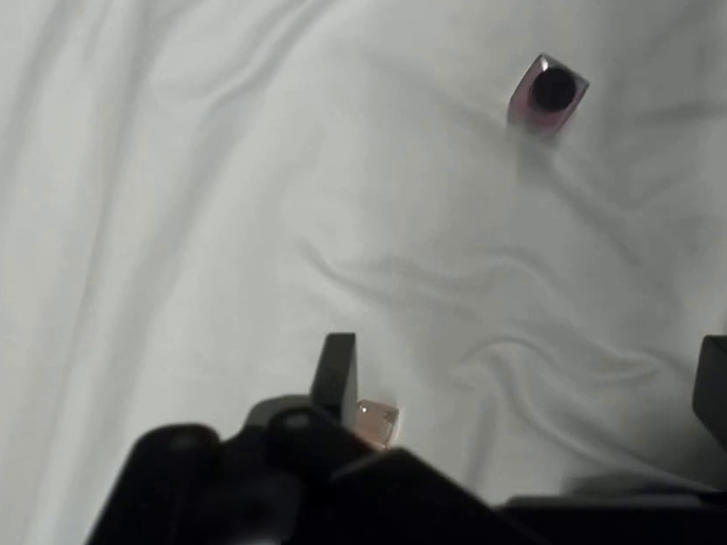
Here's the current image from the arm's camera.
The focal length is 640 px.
The range from the camera to the nude nail polish at pixel (378, 421) is 37.8 centimetres.
The range from the camera to the spot at pixel (575, 386) is 34.8 centimetres.
The range from the camera to the spot at pixel (629, 352) is 33.9 centimetres.
The range from the camera to the spot at pixel (135, 340) is 40.2 centimetres.
